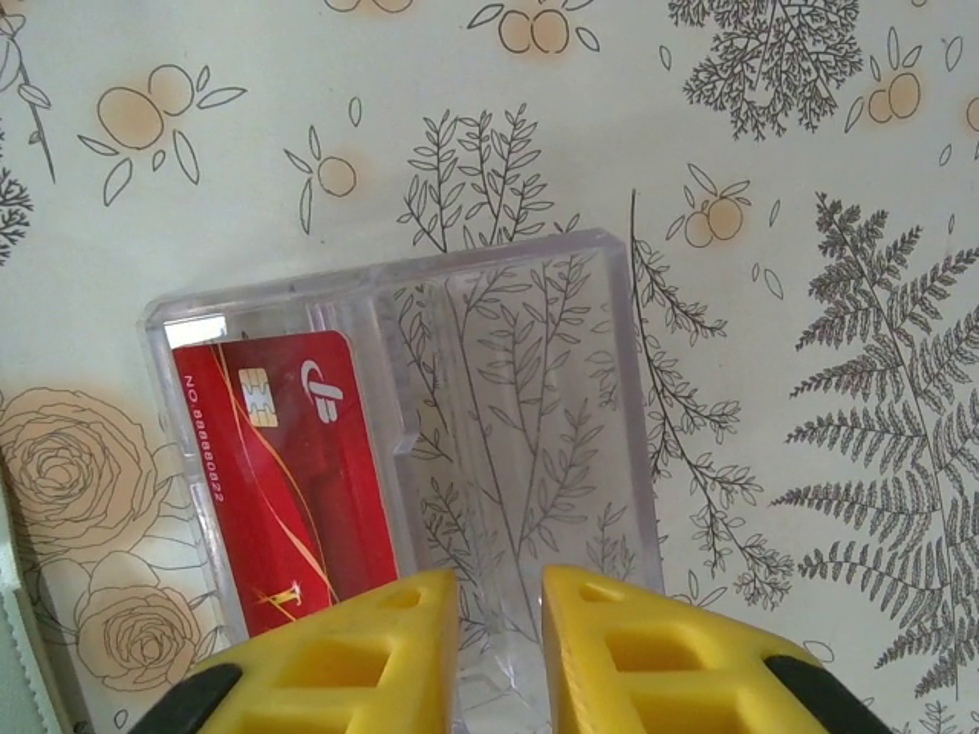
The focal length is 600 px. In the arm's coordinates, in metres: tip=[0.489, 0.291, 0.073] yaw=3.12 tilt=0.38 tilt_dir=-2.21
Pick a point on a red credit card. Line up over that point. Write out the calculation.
Red credit card: pixel (291, 474)
Spot straight below the gripper: (448, 486)
Error right in the image ≈ -0.033 m
Error up in the image ≈ 0.015 m
Image right, in the arm's axes = (cos(yaw), sin(yaw)) = (cos(3.12), sin(3.12)) = (-1.000, 0.022)
Image up, in the arm's axes = (-sin(yaw), cos(yaw)) = (-0.022, -1.000)
Move = error right × image right + error up × image up = -0.033 × (-1.000, 0.022) + 0.015 × (-0.022, -1.000) = (0.033, -0.016) m
New position = tip + move = (0.489, 0.291) + (0.033, -0.016) = (0.522, 0.275) m
Distance to move = √(0.033² + (-0.016)²) = 0.037 m
Lined up to begin with (within 0.02 m)? 0.037 ≥ 0.02, so no
